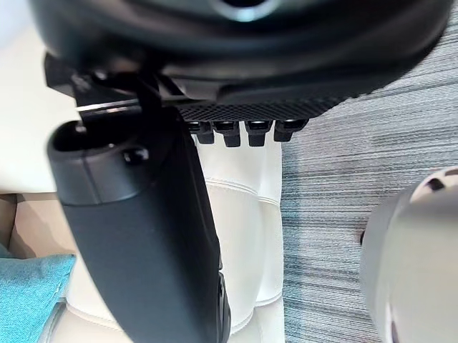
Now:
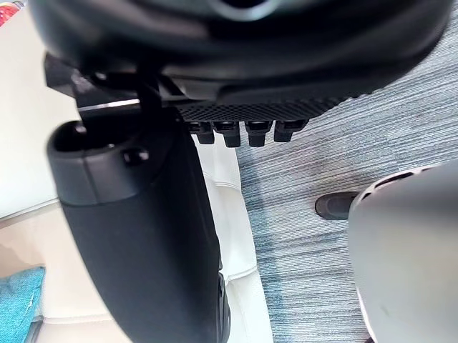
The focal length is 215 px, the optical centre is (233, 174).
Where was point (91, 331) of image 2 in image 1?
[111, 337]
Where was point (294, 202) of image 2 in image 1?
[336, 230]
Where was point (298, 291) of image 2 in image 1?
[319, 325]
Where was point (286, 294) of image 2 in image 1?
[306, 324]
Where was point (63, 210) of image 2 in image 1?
on the gripper
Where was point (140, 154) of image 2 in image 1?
on the gripper
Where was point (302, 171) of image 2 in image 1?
[352, 198]
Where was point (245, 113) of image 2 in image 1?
on the gripper
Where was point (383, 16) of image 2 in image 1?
on the gripper
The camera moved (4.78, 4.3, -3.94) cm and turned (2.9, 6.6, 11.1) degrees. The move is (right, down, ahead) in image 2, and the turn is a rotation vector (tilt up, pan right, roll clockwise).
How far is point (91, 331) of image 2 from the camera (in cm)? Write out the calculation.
Same point in image 1: (111, 337)
Lens distortion: small
Corrected for the turn = (111, 337) rotated by (-2.9, -6.6, -11.1) degrees = (109, 393)
Shift in y = 393 - 331 = 62 px
Pixels from centre = 393 - 174 = 219 px
Depth = (focal length * move down - pixels from centre * move ahead) / shift = (215 * 4.3 - 219 * (-3.94)) / 62 = (924.5 - (-862.86)) / 62 = 1787.36 / 62 = 28.8 cm
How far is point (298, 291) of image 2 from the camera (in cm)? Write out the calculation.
Same point in image 1: (319, 325)
Lens distortion: small
Corrected for the turn = (319, 325) rotated by (-2.9, -6.6, -11.1) degrees = (322, 317)
Shift in y = 317 - 291 = 26 px
Pixels from centre = 317 - 174 = 143 px
Depth = (focal length * move down - pixels from centre * move ahead) / shift = (215 * 4.3 - 143 * (-3.94)) / 26 = (924.5 - (-563.42)) / 26 = 1487.92 / 26 = 57.2 cm
